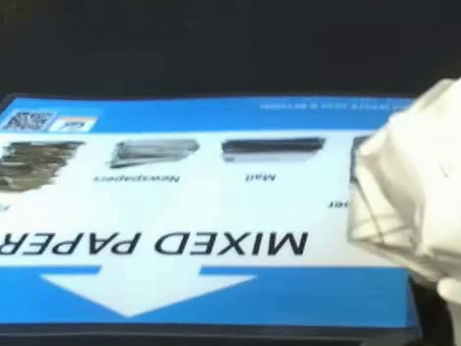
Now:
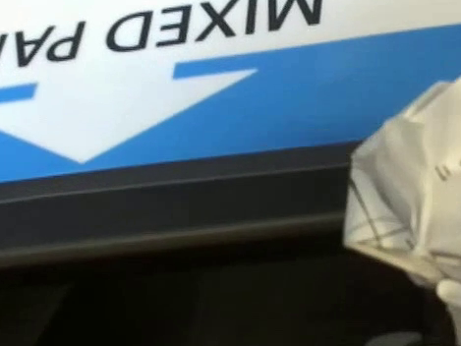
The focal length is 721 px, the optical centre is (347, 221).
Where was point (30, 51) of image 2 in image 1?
[99, 246]
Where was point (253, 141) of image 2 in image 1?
[249, 317]
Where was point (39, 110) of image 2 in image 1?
[101, 282]
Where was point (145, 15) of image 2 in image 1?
[184, 234]
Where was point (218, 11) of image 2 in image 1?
[235, 239]
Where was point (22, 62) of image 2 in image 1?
[92, 251]
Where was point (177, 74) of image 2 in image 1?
[202, 272]
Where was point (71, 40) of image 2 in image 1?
[129, 243]
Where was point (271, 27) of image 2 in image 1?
[270, 252]
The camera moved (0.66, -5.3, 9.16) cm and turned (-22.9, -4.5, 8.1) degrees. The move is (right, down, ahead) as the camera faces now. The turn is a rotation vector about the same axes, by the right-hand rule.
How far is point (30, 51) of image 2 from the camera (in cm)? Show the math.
Match in image 1: (99, 246)
Lens distortion: small
With the camera's turn undone = (99, 246) rotated by (22.9, 4.5, -8.1) degrees = (134, -17)
Shift in x = 134 − 30 = 104 px
Pixels from centre = 134 − 347 = -213 px
Depth = (focal length × move right − pixels from centre × move ahead) / shift = (721 × 0.66 − (-213) × 9.16) / 104 = (475.86 − (-1951.08)) / 104 = 2426.94 / 104 = 23.3 cm
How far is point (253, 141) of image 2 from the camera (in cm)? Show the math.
Match in image 1: (249, 317)
Lens distortion: small
With the camera's turn undone = (249, 317) rotated by (22.9, 4.5, -8.1) degrees = (299, 34)
Shift in y = 34 − 141 = -107 px
Pixels from centre = 34 − 221 = -187 px
Depth = (focal length × move down − pixels from centre × move ahead) / shift = (721 × (-5.3) − (-187) × 9.16) / (-107) = (-3821.3 − (-1712.92)) / (-107) = -2108.38 / (-107) = 19.7 cm
